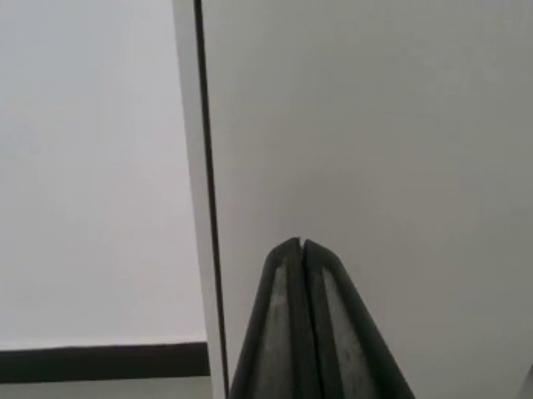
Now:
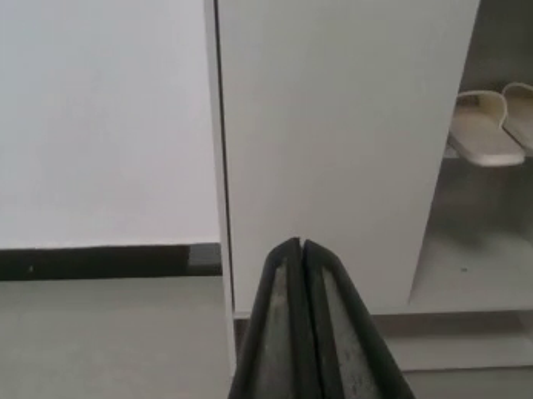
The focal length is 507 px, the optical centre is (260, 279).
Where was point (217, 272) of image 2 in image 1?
[207, 372]
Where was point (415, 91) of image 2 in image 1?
[529, 229]
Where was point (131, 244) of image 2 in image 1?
[100, 345]
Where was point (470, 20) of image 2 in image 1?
out of view
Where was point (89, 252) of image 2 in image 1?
[47, 355]
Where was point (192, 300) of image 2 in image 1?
out of view
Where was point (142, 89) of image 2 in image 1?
[104, 164]
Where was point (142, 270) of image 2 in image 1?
[115, 375]
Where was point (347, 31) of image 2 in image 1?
[429, 146]
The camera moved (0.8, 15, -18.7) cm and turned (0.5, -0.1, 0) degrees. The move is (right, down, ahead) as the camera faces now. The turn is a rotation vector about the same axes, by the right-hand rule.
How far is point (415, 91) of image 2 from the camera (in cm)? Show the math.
In image 1: (529, 229)
Lens distortion: small
Corrected for the turn = (529, 229) rotated by (-0.5, 0.1, 0) degrees = (530, 233)
Shift in y = 233 - 91 = 142 px
Pixels from centre = 233 - 279 = -46 px
Depth = (focal length · move down - pixels from centre · move ahead) / shift = (507 · 15 - (-46) · (-18.7)) / 142 = (7605 - 860.2) / 142 = 6744.8 / 142 = 47.5 cm
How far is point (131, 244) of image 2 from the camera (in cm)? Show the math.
In image 1: (100, 345)
Lens distortion: small
Corrected for the turn = (100, 345) rotated by (-0.5, 0.1, 0) degrees = (101, 349)
Shift in y = 349 - 244 = 105 px
Pixels from centre = 349 - 279 = 70 px
Depth = (focal length · move down - pixels from centre · move ahead) / shift = (507 · 15 - 70 · (-18.7)) / 105 = (7605 - (-1309)) / 105 = 8914 / 105 = 84.9 cm
